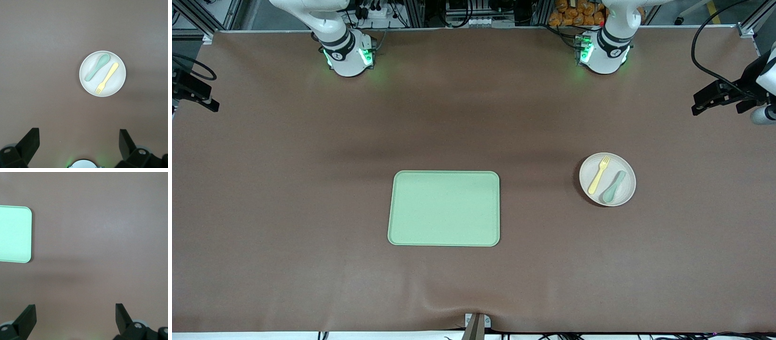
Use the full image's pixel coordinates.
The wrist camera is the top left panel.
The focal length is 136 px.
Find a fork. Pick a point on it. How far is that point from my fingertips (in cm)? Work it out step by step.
Where the fingertips would meet: at (79, 136), depth ≈ 16.4 cm
Fork: at (107, 78), depth ≈ 59.8 cm
Ahead = object depth − fingertip depth = 59.8 − 16.4 = 43.4 cm
Right of the fingertips ≈ 9.4 cm
Down from the fingertips ≈ -9.1 cm
Straight-line distance = √(ahead² + right² + down²) = √(43.4² + 9.4² + (-9.1)²) = 45.3 cm
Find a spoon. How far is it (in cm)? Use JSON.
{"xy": [96, 67], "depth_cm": 58.5}
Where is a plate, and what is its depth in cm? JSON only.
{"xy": [118, 83], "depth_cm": 60.2}
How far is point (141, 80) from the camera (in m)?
0.608
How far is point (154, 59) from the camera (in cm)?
58.5
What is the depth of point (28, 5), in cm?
55.2
